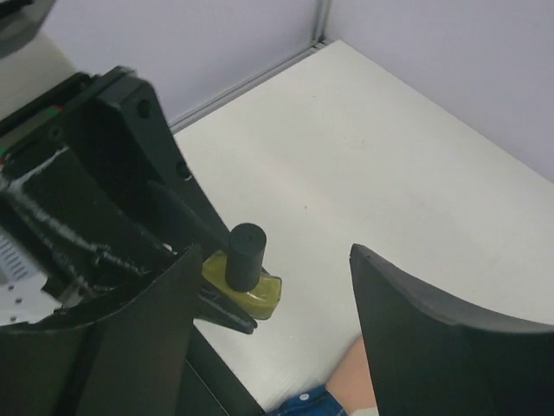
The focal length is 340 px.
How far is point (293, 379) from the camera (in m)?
0.47
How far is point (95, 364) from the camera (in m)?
0.07
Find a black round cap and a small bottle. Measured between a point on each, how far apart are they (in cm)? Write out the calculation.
Black round cap: pixel (247, 237), depth ≈ 13.3 cm
Small bottle: pixel (235, 272), depth ≈ 14.4 cm
Gap across the image ≈ 1.7 cm
Depth gap = 14.4 - 13.3 = 1.1 cm
Total distance = sqrt(gap across the image^2 + depth gap^2) = sqrt(1.7^2 + 1.1^2) = 2.0 cm
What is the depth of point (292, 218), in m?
0.60
